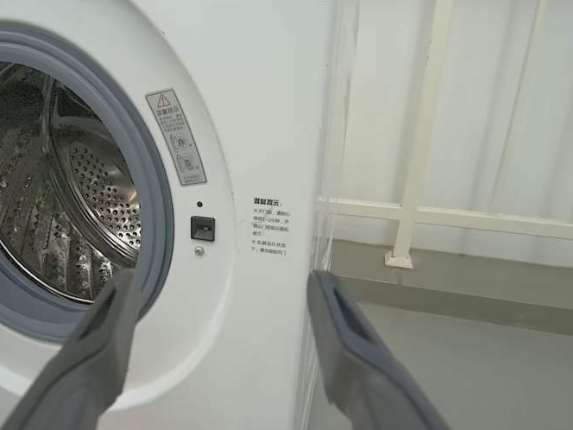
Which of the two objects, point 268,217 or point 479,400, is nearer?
point 268,217

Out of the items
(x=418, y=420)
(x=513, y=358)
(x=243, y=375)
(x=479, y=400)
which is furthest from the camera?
(x=513, y=358)

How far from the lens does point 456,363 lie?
101.6cm

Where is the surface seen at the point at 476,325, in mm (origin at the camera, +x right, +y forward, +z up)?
(489, 1180, -290)

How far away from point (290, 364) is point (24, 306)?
34.3 cm

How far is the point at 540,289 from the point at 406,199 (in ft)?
1.40

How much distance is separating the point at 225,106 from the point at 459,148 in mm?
1155

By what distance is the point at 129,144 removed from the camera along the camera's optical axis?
361mm

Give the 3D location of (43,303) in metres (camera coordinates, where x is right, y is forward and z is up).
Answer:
(-0.315, 0.500, -0.114)

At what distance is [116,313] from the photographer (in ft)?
0.28

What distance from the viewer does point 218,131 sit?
33.2cm

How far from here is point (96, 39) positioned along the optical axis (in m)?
0.34

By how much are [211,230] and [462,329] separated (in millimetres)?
975

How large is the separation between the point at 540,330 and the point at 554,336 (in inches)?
1.24

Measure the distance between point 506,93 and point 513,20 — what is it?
18.3 centimetres

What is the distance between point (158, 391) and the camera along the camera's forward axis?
42.3 centimetres

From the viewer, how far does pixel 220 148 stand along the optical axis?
350 millimetres

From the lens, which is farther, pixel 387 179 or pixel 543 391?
pixel 387 179

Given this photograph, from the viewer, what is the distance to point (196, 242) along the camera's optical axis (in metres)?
0.38

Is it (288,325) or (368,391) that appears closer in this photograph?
(368,391)

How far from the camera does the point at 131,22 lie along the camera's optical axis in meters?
0.33

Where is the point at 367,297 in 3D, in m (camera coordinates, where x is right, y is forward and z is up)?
(0.222, 1.233, -0.234)

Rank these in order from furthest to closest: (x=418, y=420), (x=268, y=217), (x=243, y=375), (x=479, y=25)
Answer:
(x=479, y=25)
(x=243, y=375)
(x=268, y=217)
(x=418, y=420)
